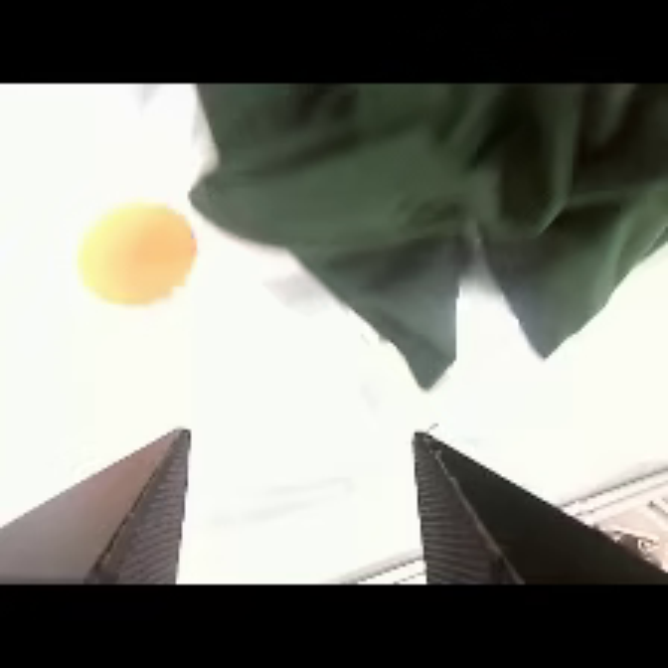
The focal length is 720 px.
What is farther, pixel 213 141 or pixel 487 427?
pixel 487 427

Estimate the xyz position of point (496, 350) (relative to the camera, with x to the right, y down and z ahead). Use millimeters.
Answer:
(81, 2, 313)

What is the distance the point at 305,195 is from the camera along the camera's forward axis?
9.31 inches

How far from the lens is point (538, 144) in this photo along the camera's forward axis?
0.262 m

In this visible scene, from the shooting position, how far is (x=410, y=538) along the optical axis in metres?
0.353

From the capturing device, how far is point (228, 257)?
23.8 centimetres

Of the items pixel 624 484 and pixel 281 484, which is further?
pixel 624 484

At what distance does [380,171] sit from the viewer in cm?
24.3

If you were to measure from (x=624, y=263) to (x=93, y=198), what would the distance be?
0.219 meters

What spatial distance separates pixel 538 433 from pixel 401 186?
0.543 ft

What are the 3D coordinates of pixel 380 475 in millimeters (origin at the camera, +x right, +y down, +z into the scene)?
(31, 58, 321)

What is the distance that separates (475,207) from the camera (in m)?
0.268

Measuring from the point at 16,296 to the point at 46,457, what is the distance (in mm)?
61

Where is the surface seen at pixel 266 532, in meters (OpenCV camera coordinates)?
(-0.019, 0.080, 0.309)

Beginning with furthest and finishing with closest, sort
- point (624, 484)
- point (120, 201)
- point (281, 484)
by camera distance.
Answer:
point (624, 484) → point (281, 484) → point (120, 201)

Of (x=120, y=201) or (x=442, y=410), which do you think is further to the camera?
(x=442, y=410)

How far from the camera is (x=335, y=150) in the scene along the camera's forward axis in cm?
23.3

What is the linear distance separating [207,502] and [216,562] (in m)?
0.035

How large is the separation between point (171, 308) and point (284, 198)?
52 mm

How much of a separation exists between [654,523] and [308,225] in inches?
11.78

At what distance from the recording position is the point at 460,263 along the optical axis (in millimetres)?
280

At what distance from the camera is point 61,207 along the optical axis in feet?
0.684

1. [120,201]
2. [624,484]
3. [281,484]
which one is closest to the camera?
[120,201]
